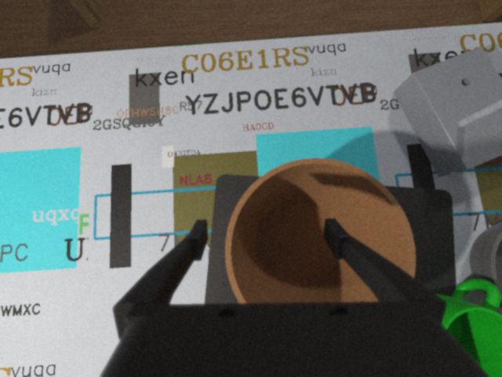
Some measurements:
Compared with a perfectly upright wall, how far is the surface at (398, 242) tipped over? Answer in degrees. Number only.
6
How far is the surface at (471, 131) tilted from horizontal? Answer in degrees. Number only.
0
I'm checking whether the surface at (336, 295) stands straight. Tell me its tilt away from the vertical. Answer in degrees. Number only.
14
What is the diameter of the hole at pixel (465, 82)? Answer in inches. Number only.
0.4
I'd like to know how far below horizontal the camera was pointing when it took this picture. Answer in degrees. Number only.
81
